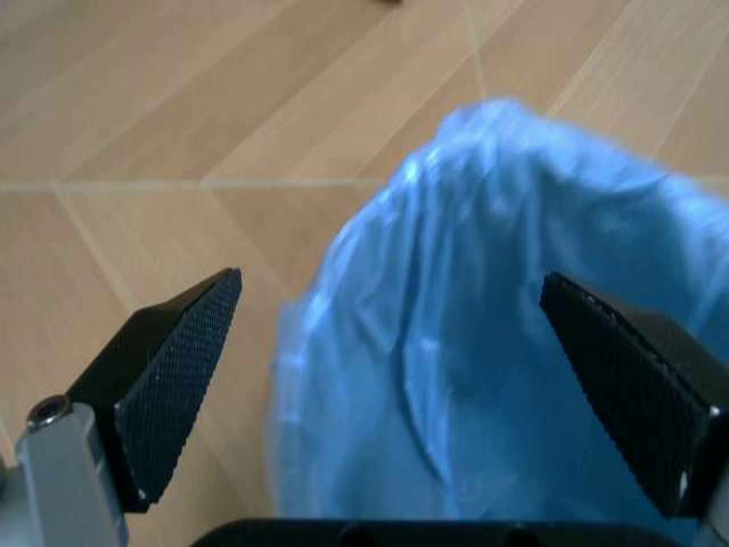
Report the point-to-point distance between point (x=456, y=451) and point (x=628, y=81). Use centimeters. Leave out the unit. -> 55.5
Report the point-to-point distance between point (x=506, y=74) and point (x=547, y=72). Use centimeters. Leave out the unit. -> 7.0
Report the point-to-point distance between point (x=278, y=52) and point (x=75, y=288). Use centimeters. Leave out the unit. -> 39.1
